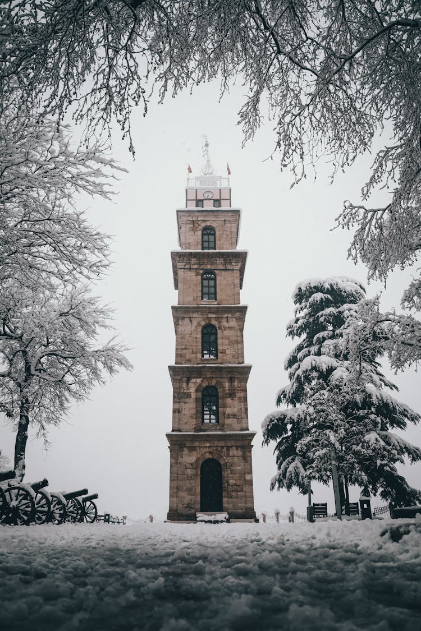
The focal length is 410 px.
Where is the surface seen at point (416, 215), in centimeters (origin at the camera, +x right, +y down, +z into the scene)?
(444, -215, 873)

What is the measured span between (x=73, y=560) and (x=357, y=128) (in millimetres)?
6905

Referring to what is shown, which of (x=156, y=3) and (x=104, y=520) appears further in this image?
(x=104, y=520)

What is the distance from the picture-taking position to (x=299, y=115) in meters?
5.79

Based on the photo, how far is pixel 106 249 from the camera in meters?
8.47

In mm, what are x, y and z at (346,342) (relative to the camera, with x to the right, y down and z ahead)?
(3814, 758, 11406)

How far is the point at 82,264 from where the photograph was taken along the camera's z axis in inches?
321

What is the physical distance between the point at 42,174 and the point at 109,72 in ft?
10.0

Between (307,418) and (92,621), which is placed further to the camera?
(307,418)

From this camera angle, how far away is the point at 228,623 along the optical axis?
1.91 m

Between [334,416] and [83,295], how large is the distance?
1256 cm

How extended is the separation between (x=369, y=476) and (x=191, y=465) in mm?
8815

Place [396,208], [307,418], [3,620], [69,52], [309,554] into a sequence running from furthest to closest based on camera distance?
[307,418] → [396,208] → [69,52] → [309,554] → [3,620]

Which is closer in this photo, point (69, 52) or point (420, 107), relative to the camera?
point (69, 52)

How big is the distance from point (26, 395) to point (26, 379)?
804mm

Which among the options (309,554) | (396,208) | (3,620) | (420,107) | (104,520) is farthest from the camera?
(104,520)

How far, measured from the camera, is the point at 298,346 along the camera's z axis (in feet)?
74.4

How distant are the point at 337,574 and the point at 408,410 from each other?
689 inches

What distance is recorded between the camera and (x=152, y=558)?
3.48 m

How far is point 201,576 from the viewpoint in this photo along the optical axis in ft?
9.24

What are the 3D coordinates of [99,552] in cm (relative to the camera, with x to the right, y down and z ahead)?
(-105, 223, 382)

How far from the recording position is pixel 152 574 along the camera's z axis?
283 centimetres

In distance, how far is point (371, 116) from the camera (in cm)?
623
